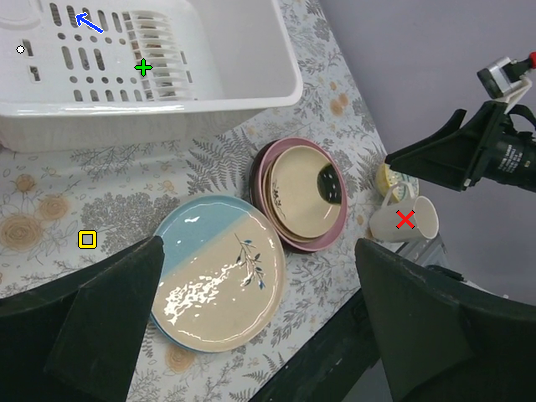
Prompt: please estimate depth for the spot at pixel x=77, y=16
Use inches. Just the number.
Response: 16.4

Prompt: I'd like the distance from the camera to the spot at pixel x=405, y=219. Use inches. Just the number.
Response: 24.2

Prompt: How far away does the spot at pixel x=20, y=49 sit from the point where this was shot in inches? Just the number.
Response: 14.6

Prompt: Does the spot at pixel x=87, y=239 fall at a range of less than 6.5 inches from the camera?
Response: no

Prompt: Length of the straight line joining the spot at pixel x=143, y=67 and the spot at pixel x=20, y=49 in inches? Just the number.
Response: 5.5

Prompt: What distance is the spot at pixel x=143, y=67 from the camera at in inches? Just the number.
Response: 17.8

